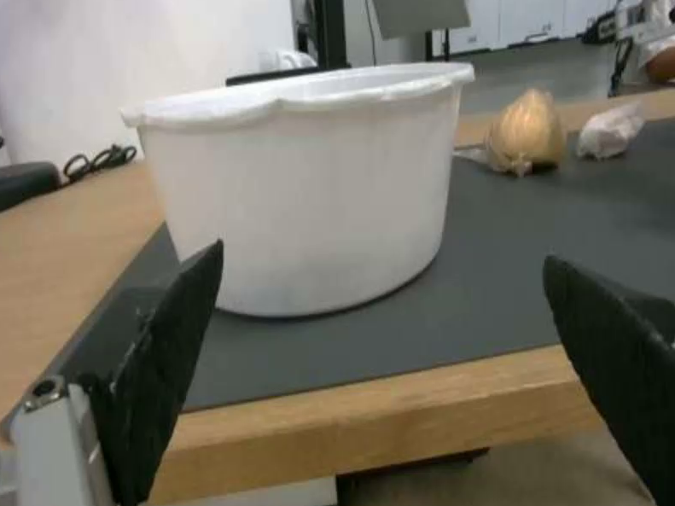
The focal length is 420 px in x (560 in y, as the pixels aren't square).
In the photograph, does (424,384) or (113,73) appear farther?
(113,73)

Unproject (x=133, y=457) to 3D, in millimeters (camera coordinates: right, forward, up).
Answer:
(-41, 83, -31)

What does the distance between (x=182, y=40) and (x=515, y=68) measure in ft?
8.898

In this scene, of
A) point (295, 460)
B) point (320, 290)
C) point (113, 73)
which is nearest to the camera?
point (295, 460)

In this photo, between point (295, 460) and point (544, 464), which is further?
point (544, 464)

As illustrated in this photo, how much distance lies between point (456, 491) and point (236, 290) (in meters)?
1.045

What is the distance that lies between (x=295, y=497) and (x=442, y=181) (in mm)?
918

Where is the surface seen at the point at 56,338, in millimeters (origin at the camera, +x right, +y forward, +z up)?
(-182, 271, -42)

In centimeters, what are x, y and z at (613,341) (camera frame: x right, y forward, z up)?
(6.2, 9.0, -1.5)

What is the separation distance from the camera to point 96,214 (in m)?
0.497

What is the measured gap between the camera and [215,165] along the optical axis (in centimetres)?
20.6

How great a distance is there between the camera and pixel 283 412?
19.3 centimetres

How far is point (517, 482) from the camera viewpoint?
109.3 centimetres

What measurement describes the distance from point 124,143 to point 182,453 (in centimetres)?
72.0

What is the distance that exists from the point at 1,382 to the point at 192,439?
13.5cm

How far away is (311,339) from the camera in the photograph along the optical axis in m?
0.230

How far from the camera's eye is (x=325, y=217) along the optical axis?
214mm

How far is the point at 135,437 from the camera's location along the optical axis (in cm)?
8.4

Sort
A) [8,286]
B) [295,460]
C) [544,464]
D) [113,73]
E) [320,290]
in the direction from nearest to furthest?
[295,460]
[320,290]
[8,286]
[113,73]
[544,464]

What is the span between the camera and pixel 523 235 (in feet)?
0.981

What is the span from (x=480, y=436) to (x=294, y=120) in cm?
14.1

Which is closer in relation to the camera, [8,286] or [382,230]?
[382,230]

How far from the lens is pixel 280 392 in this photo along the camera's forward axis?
0.657 feet
